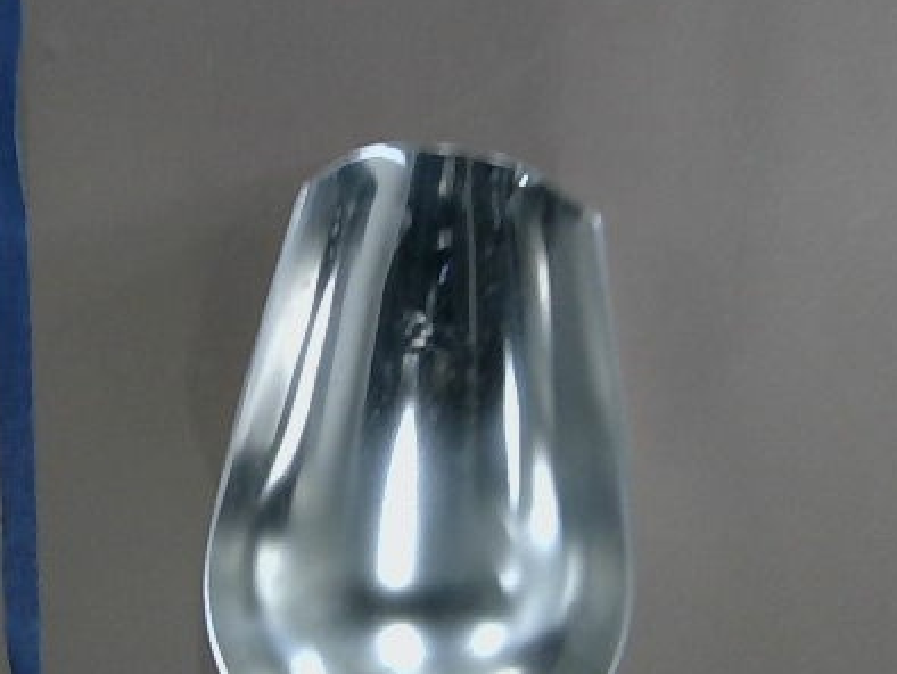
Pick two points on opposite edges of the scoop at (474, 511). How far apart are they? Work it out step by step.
Actual size ≈ 10.4 cm
Edges: (217, 511), (624, 511)
Apparent size = 624 - 217 = 407 px
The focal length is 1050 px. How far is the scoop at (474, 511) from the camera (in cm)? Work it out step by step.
Depth = focal length * actual size / apparent size = 1050 * 10.4 / 407 = 26.8 cm
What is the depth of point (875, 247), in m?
0.27
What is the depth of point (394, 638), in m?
0.25
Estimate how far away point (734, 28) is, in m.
0.26
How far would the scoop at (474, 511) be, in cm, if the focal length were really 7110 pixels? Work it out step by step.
Depth = focal length * actual size / apparent size = 7110 * 10.4 / 407 = 181.7 cm
